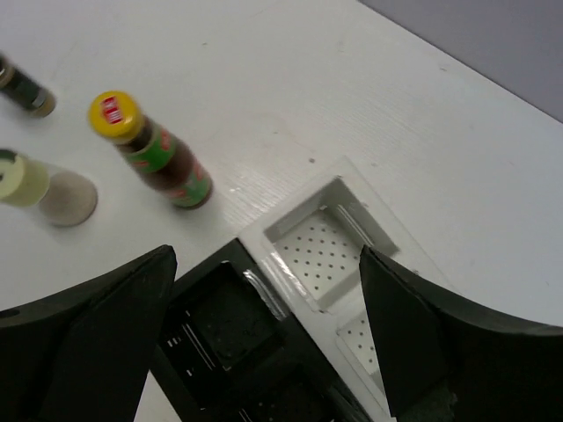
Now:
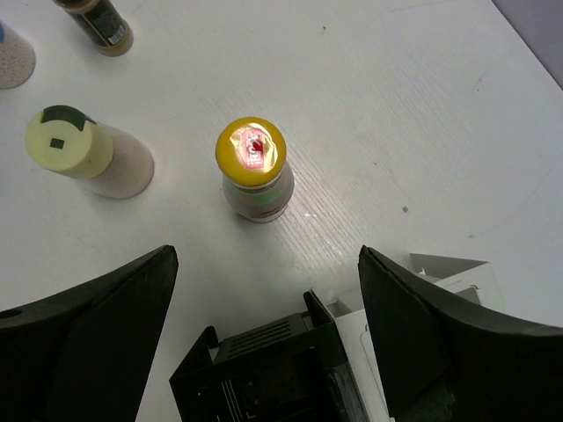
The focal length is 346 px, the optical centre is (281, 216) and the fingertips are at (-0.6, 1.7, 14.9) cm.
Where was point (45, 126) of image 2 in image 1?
out of view
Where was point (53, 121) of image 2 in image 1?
out of view
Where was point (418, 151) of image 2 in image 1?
[308, 112]
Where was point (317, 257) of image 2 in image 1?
[250, 221]
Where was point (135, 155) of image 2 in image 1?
[74, 183]
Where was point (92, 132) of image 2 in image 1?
[24, 161]
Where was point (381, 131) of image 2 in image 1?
[273, 106]
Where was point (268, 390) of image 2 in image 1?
[236, 342]
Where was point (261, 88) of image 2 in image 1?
[166, 104]
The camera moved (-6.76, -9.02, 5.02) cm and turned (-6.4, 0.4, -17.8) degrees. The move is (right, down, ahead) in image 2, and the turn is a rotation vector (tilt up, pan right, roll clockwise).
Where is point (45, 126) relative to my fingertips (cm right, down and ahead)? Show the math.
Same point in image 1: out of view, so can't triangulate
Depth by eye ≈ 23.8 cm
Right of the camera ≈ -16.5 cm
Down from the camera ≈ -6.3 cm
Offset = (right, down, depth) − fingertips = (-16.5, -6.3, 23.8) − (-0.6, 1.7, 14.9) = (-15.9, -8.0, 8.9) cm
Between the fingers? no
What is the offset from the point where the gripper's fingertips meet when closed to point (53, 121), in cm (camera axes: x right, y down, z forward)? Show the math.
Same point in image 1: out of view, so can't triangulate
Depth by eye ≈ 23.9 cm
Right of the camera ≈ -16.0 cm
Down from the camera ≈ -6.6 cm
Offset = (right, down, depth) − fingertips = (-16.0, -6.6, 23.9) − (-0.6, 1.7, 14.9) = (-15.4, -8.3, 9.0) cm
Between the fingers? no
